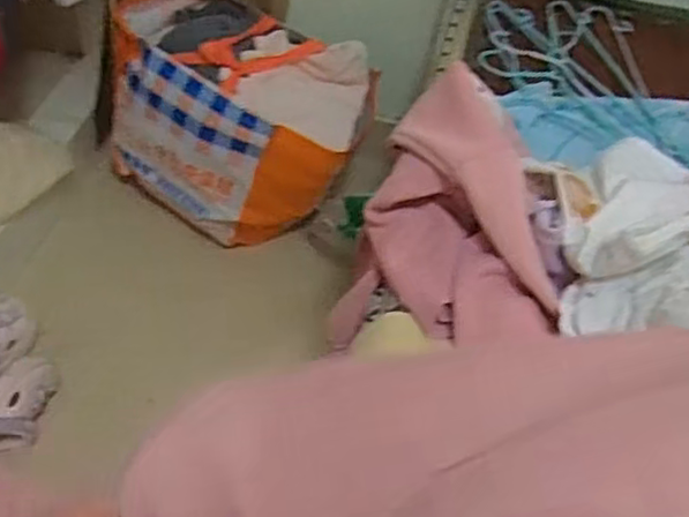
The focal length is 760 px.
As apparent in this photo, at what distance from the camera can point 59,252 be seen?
1302 millimetres

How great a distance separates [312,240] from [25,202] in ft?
1.718

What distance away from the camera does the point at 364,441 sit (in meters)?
0.461

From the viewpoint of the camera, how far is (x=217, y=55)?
1.242 m

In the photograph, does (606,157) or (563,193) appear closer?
(563,193)

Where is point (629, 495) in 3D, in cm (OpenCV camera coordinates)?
(17.5, 14.8, 49.3)

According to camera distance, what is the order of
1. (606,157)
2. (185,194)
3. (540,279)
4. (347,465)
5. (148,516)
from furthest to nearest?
(185,194) → (606,157) → (540,279) → (347,465) → (148,516)

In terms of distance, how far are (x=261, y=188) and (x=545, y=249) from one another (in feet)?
2.053

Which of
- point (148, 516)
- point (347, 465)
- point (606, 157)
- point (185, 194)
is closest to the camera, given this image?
point (148, 516)

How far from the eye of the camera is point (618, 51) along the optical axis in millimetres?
1147

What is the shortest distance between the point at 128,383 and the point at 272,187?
45.0cm

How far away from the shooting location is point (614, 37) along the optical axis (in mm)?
1178

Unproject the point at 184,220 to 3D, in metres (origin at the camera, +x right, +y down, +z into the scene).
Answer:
(-0.304, -0.071, 1.422)

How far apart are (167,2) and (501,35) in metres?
0.600

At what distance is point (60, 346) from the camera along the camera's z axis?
1290 millimetres

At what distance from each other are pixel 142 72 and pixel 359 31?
1.283 feet

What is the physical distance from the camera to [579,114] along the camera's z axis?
41.38 inches

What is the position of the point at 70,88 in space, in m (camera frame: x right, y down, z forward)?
(-0.517, -0.322, 1.407)

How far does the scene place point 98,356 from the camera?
1.340 meters

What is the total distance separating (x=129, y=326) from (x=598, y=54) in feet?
2.934

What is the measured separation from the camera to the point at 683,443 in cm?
51.1

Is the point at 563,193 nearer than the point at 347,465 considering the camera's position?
No

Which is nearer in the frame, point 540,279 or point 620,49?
point 540,279
